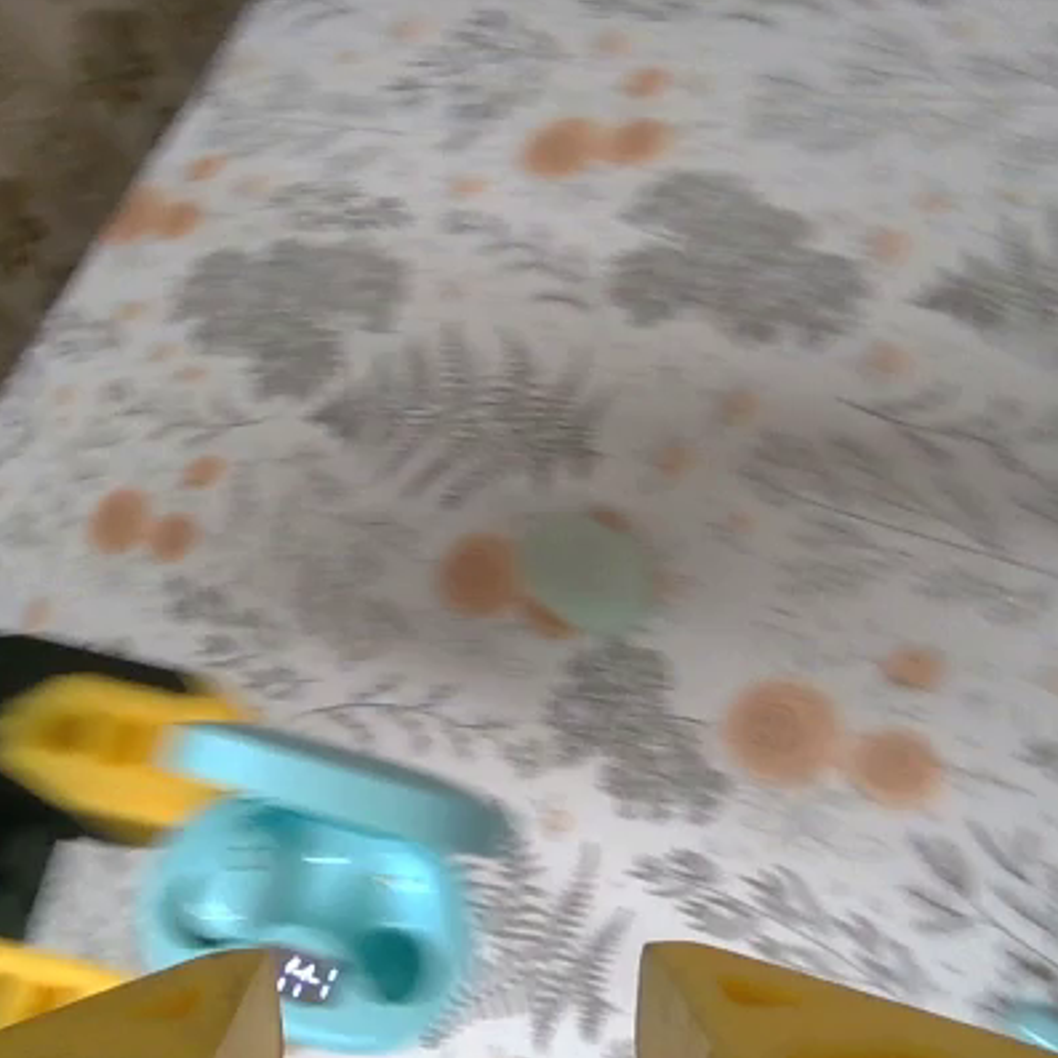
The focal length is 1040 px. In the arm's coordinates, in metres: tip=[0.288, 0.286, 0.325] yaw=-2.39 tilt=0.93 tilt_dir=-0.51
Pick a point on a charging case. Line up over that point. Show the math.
Charging case: at (318, 862)
Going straight down, the gripper lands at: (795, 1049)
Gap right in the image ~ -0.056 m
Gap up in the image ~ 0.029 m
Image right, in the arm's axes = (cos(yaw), sin(yaw)) = (cos(-2.39), sin(-2.39)) = (-0.731, -0.683)
Image up, in the arm's axes = (-sin(yaw), cos(yaw)) = (0.683, -0.731)
Move = gap right * image right + gap up * image up = -0.056 * (-0.731, -0.683) + 0.029 * (0.683, -0.731) = (0.061, 0.017) m
Target = tip + move = (0.288, 0.286) + (0.061, 0.017) = (0.349, 0.303) m
Length of the move = sqrt(0.061**2 + 0.017**2) = 0.063 m
Lined up before moving (within 0.02 m)? 0.063 >= 0.02, so no
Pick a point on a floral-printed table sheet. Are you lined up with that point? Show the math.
Floral-printed table sheet: at (862, 278)
Going straight down, the gripper lands at: (795, 1049)
Gap right in the image ~ 0.074 m
Gap up in the image ~ 0.305 m
Image right, in the arm's axes = (cos(yaw), sin(yaw)) = (cos(-2.39), sin(-2.39)) = (-0.731, -0.683)
Image up, in the arm's axes = (-sin(yaw), cos(yaw)) = (0.683, -0.731)
Move = gap right * image right + gap up * image up = 0.074 * (-0.731, -0.683) + 0.305 * (0.683, -0.731) = (0.154, -0.273) m
Target = tip + move = (0.288, 0.286) + (0.154, -0.273) = (0.442, 0.013) m
Length of the move = sqrt(0.154**2 + (-0.273)**2) = 0.313 m
Lined up (within 0.02 m)? 0.313 >= 0.02, so no
